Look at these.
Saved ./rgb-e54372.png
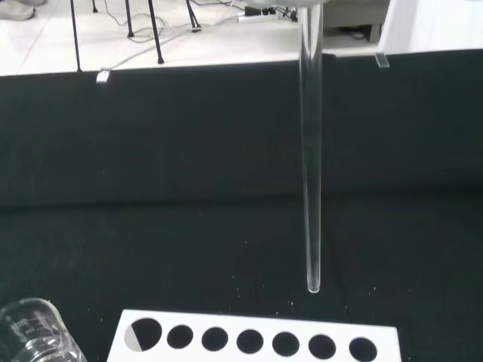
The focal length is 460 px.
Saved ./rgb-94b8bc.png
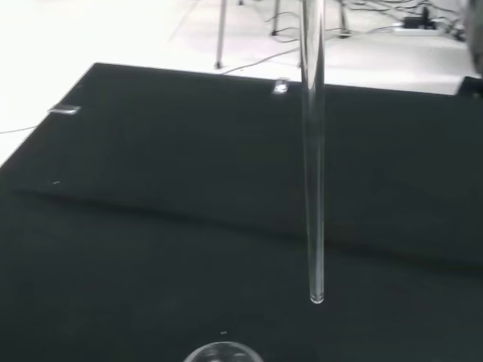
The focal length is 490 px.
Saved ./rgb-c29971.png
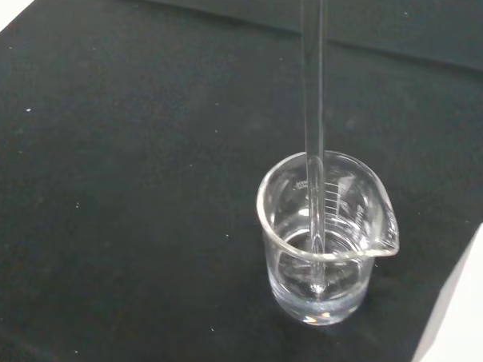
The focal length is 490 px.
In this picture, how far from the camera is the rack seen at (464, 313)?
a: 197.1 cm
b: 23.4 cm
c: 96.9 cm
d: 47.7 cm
b
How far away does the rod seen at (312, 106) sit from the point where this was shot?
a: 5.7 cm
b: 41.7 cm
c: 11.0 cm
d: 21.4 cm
b
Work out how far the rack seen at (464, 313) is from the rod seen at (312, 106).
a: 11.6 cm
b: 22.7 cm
b
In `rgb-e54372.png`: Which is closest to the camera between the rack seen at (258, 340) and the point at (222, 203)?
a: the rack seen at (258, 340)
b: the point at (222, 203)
a
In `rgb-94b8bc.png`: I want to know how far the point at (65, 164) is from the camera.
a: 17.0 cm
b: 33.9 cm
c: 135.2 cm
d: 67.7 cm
d
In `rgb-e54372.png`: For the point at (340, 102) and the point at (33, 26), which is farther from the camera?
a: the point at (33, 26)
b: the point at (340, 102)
a
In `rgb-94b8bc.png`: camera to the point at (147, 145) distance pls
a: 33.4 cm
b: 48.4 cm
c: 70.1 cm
c
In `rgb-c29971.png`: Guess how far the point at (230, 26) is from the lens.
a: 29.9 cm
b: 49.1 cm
b
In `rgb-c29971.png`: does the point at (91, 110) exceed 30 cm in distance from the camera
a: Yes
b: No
a
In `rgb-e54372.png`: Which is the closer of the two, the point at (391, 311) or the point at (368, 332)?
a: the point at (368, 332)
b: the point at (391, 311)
a
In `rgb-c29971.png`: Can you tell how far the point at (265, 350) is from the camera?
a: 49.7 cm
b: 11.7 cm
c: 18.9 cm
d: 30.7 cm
d
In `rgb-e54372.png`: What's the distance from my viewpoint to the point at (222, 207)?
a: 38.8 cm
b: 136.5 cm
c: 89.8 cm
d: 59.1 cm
d
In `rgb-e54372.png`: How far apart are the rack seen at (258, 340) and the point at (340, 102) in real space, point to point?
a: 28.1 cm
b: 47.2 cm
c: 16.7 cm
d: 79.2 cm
b
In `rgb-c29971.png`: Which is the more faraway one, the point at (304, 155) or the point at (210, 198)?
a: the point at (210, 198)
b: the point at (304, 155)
a
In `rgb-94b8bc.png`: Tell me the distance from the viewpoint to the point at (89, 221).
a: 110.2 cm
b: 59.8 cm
b
